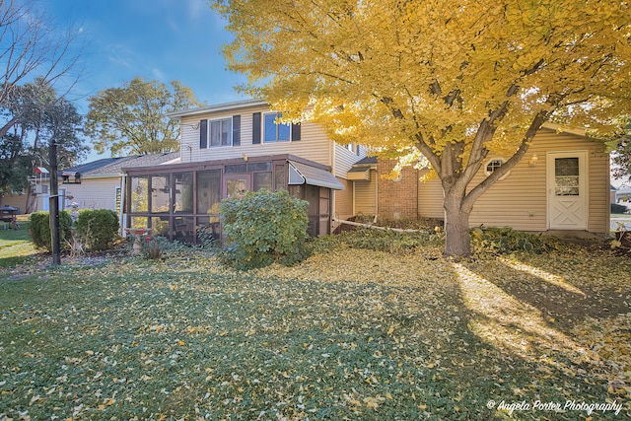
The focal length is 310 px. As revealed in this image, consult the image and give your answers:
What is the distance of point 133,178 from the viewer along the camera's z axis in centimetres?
1070

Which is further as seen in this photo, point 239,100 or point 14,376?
point 239,100

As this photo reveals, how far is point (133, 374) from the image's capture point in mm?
2479

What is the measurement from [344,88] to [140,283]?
4906mm

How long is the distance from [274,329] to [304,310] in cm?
62

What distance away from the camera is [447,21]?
15.5 feet

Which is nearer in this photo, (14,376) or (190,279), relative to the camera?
(14,376)

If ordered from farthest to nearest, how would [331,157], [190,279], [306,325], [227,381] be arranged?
1. [331,157]
2. [190,279]
3. [306,325]
4. [227,381]

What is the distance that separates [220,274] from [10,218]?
15162 millimetres

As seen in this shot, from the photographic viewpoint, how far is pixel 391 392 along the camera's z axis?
86.5 inches

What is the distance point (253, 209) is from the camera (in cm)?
618

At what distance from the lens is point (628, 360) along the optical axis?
253cm

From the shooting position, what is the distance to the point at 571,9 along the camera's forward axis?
388 centimetres

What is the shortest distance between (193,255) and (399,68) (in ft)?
20.3

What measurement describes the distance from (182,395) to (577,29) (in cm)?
631

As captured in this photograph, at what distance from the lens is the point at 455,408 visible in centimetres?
201

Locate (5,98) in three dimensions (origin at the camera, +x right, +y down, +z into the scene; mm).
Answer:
(-5170, -1874, 5230)

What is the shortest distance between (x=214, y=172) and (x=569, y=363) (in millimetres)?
8975

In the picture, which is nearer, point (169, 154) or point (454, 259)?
point (454, 259)

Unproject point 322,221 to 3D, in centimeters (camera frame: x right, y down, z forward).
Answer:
(25, 37, 1072)

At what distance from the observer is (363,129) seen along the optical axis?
6.61 meters

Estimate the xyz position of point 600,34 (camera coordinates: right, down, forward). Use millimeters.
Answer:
(4037, -2496, 4438)

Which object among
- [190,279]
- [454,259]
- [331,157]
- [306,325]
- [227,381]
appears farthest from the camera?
[331,157]
